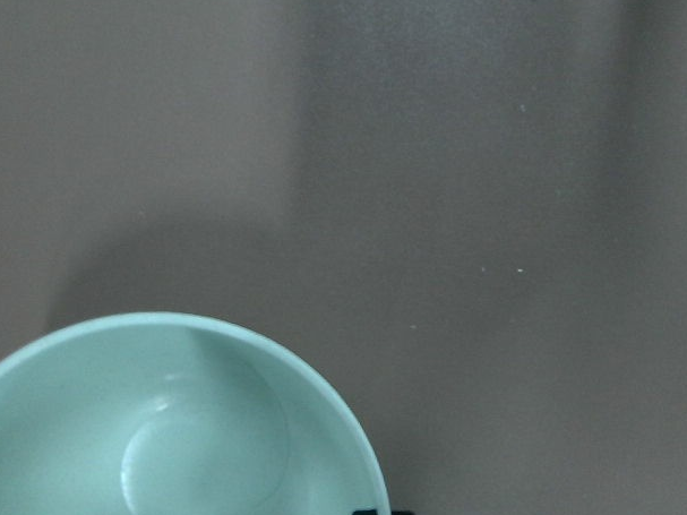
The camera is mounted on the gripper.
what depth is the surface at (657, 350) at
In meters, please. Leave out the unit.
0.188
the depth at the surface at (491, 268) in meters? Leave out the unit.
0.189
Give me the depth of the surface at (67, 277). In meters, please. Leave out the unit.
0.197
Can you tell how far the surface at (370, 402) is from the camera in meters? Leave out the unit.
0.194
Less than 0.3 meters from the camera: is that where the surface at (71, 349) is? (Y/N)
Y
